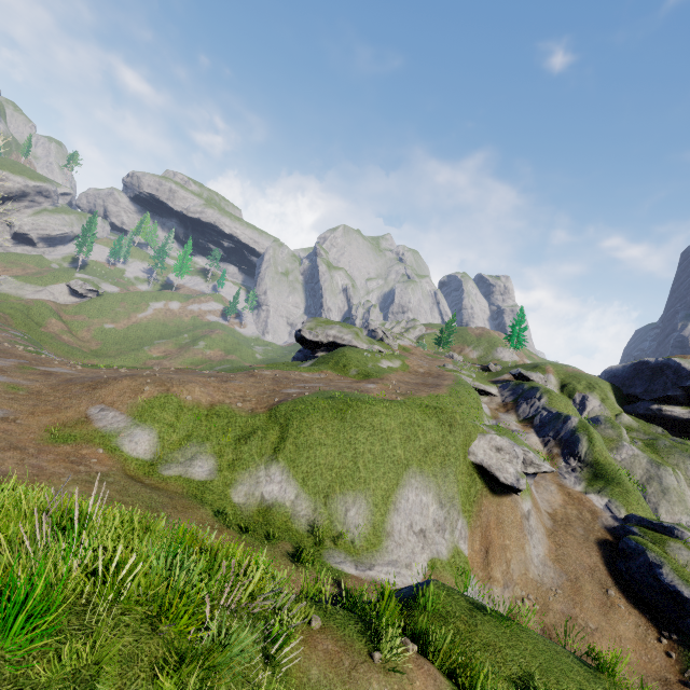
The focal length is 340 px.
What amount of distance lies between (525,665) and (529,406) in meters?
34.2

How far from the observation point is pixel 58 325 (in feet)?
225

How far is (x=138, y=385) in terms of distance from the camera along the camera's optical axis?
1850 cm

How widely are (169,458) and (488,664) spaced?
14.1 metres

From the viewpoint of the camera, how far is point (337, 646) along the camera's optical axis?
6148mm

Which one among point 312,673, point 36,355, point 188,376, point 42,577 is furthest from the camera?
point 36,355

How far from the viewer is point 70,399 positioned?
55.5 feet

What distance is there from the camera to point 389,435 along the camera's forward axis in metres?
18.7

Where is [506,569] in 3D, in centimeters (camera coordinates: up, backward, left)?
(-1106, -1697, -793)

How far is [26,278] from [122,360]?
3417 centimetres

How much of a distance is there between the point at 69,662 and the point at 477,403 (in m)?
30.7

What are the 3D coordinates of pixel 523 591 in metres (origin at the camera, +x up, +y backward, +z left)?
(-11.74, -16.44, -8.50)

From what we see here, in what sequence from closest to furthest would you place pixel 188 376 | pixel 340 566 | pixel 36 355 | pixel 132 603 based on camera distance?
pixel 132 603
pixel 340 566
pixel 188 376
pixel 36 355

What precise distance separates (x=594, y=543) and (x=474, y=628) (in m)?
16.8

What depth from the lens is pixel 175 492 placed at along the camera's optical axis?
46.5 ft

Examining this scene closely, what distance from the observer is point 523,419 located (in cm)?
3597

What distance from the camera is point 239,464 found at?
16500mm

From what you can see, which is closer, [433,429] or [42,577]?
[42,577]

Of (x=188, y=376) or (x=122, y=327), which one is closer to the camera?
(x=188, y=376)

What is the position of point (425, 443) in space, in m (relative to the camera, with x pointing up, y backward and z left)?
(-5.43, -18.98, -4.42)

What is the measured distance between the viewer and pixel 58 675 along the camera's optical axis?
352cm

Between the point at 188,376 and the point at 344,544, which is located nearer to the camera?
the point at 344,544

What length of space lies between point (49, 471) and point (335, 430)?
459 inches
